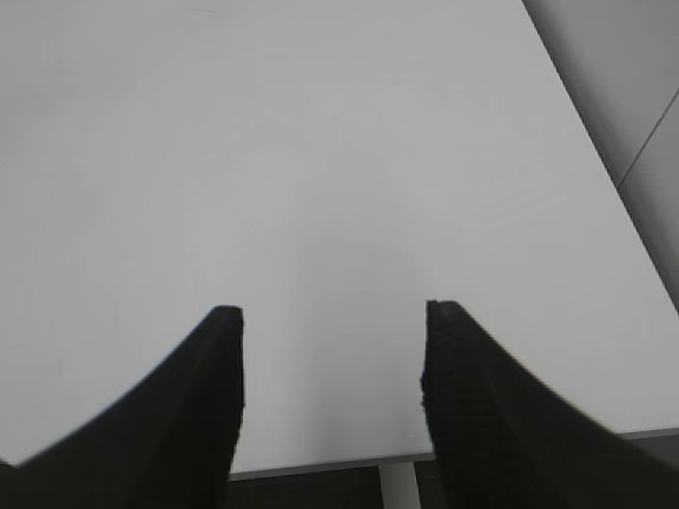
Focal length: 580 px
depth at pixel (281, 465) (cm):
35.1
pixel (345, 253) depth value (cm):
42.9
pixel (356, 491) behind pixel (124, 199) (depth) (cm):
67.2
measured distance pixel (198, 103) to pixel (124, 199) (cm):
11.6
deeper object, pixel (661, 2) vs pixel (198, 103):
pixel (198, 103)
